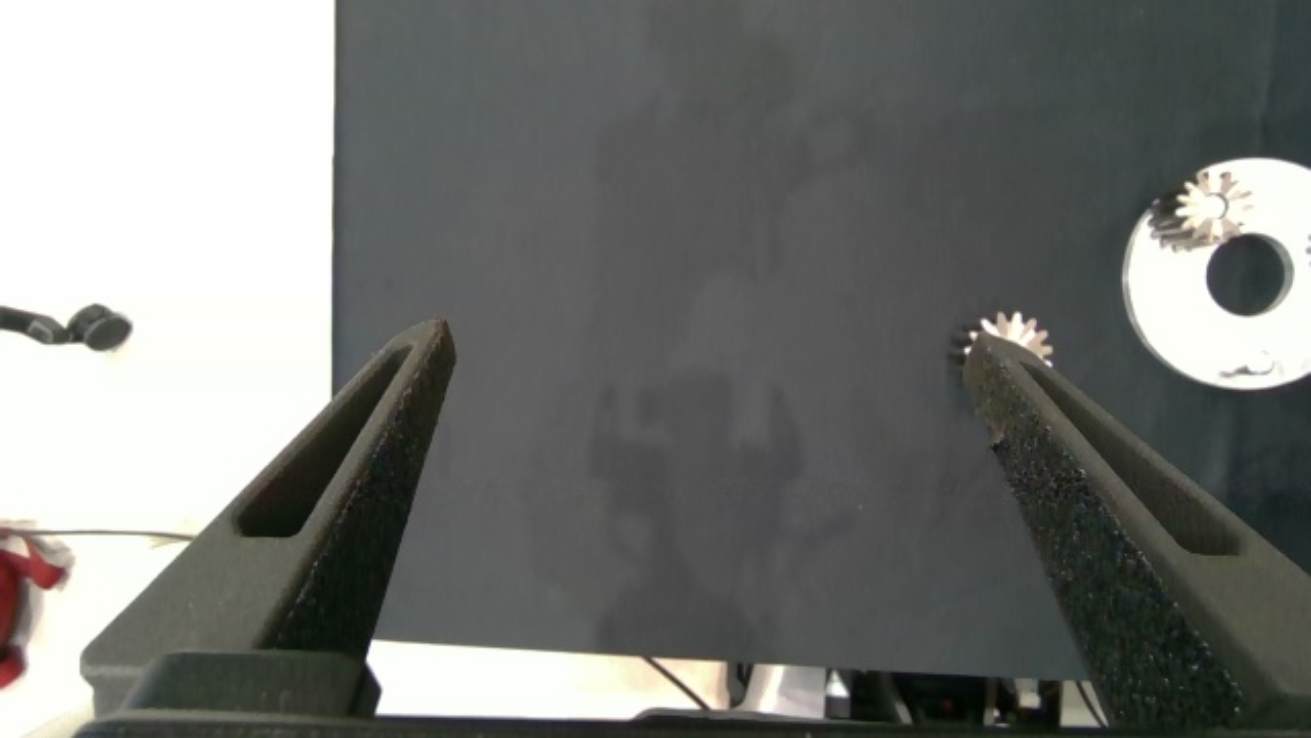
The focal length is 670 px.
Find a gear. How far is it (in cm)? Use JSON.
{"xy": [1199, 214], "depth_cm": 38.0}
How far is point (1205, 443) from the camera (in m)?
0.417
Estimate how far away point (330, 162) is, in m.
0.457
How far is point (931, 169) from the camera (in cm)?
42.4
